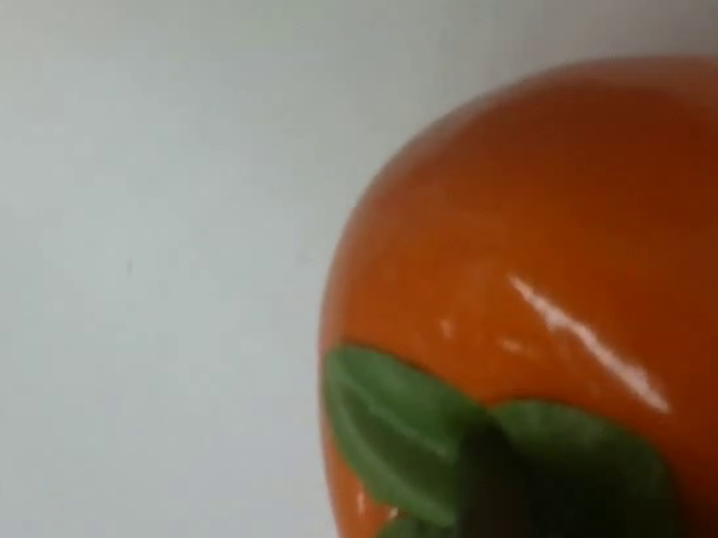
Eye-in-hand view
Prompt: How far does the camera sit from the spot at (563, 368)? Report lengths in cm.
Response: 9.2 cm

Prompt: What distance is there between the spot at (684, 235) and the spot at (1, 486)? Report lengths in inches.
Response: 7.1 in

